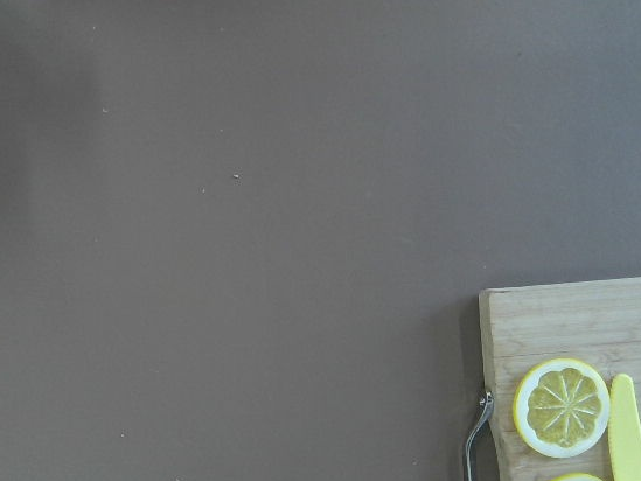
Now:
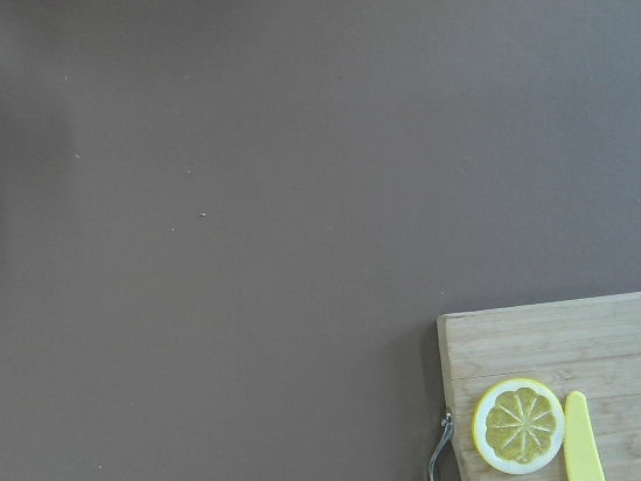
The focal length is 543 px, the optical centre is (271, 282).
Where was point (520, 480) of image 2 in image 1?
[561, 464]
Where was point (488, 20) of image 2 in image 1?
out of view
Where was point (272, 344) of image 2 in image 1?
[305, 315]
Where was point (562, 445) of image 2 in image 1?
[606, 429]
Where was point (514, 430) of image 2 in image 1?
[557, 412]
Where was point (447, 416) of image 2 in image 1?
[487, 395]
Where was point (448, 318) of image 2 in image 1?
[492, 292]
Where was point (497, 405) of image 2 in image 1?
[541, 385]
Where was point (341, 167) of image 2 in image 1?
[383, 130]
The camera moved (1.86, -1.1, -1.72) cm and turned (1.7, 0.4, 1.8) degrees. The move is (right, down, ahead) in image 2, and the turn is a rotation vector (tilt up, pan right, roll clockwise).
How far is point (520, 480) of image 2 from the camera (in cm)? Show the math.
Match in image 1: (561, 464)
Lens distortion: small
Corrected for the turn = (561, 464) rotated by (-1.7, -0.4, -1.8) degrees = (565, 472)
Parallax in x = 565 - 520 = 45 px
Pixels from centre = 565 - 271 = 294 px
Depth = (focal length * move right - pixels from centre * move ahead) / parallax = (543 * 1.86 - 294 * (-1.72)) / 45 = (1009.98 - (-505.68)) / 45 = 1515.66 / 45 = 33.7 cm
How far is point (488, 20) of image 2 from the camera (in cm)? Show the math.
Match in image 1: out of view, so can't triangulate
Depth by eye: about 37.1 cm
